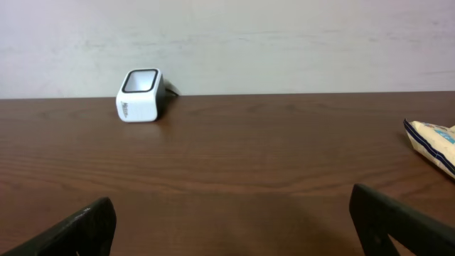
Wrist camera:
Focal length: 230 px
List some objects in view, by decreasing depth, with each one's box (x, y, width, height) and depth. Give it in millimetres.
1. white electronic device: [116, 68, 50, 54]; 473 mm
2. beige snack bag: [404, 119, 51, 59]; 320 mm

